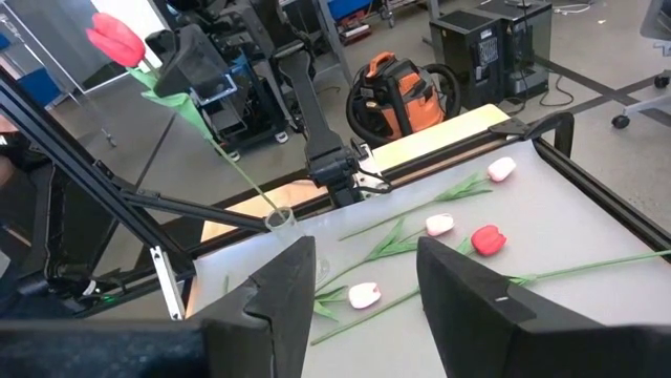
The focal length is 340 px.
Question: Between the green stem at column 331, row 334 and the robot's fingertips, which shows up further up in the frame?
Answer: The robot's fingertips.

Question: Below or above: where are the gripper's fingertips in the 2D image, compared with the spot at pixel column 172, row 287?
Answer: Above.

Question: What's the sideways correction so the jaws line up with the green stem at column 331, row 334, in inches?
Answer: Left by 0.7 in.

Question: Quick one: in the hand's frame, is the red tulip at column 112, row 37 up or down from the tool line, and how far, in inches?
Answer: Up by 3.1 in.

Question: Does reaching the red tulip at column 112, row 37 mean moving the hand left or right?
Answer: Left.

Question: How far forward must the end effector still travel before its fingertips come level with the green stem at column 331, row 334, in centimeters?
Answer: 29.7 cm.

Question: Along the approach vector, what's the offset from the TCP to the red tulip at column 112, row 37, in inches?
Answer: 9.9 in.

